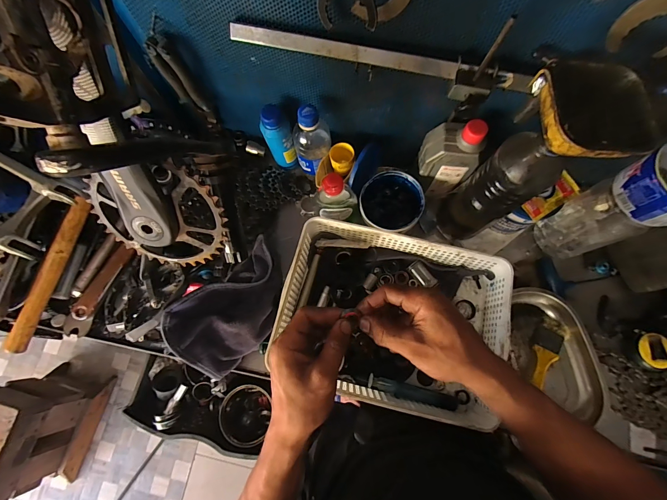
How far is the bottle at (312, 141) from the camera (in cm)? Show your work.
Opposite edges: (300, 106), (314, 179)
Actual span ~ 12.6 cm
Apparent span = sqrt((314 - 300)**2 + (179 - 106)**2) = 74 px
Focal length ~ 310 px
Distance = focal length * actual span / apparent span = 310 * 12.6 / 74 = 52.8 cm
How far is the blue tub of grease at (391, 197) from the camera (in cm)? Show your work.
Opposite edges: (358, 201), (424, 201)
Actual span ~ 11.4 cm
Apparent span = 424 - 358 = 66 px
Distance = focal length * actual span / apparent span = 310 * 11.4 / 66 = 53.5 cm
